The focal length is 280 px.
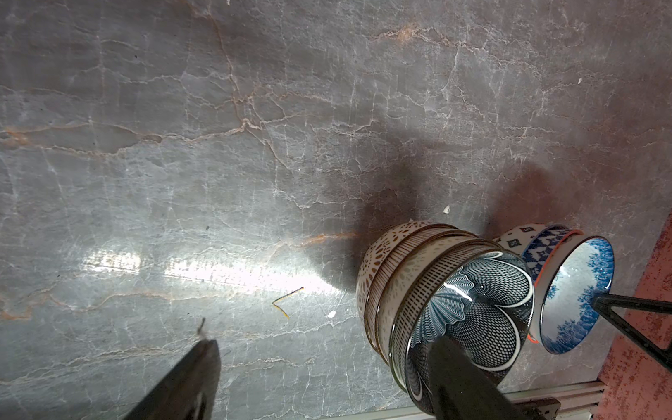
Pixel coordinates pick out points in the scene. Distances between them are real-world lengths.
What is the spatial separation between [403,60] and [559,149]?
0.270m

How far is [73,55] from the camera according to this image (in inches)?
5.62

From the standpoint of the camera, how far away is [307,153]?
218 millimetres

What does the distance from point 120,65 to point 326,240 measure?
0.183m

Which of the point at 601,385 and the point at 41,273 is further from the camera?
the point at 601,385

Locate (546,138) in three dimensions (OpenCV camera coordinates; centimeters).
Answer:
(25.6, -8.4, 35.1)

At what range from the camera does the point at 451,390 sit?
0.084 meters

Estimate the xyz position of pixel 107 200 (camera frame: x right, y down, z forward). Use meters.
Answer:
(-0.144, -0.006, 0.168)

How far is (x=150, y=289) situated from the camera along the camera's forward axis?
7.61 inches

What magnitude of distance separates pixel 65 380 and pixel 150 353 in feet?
0.164

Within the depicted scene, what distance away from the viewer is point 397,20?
22.3 cm

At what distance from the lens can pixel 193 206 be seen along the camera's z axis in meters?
0.191

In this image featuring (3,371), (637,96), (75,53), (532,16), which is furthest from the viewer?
(637,96)

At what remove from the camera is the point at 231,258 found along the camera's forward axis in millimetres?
213

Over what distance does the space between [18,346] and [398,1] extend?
0.346 m

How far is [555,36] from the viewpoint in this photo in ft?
1.024

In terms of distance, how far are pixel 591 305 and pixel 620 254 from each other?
0.319 metres

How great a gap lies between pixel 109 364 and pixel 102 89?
0.174 metres

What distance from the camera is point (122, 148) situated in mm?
164

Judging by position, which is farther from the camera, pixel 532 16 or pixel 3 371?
pixel 532 16

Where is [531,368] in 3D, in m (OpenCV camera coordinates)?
(0.321, 0.242, 0.491)

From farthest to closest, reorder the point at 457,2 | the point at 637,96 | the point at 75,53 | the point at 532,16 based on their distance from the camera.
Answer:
the point at 637,96 > the point at 532,16 > the point at 457,2 > the point at 75,53

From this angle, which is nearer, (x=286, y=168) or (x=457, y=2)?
(x=286, y=168)
